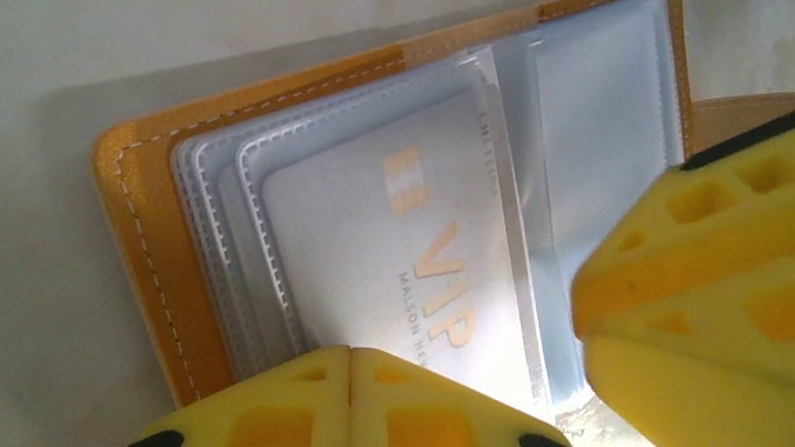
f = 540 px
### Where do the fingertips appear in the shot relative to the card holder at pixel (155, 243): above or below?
below

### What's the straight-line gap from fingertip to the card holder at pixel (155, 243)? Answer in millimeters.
40 millimetres

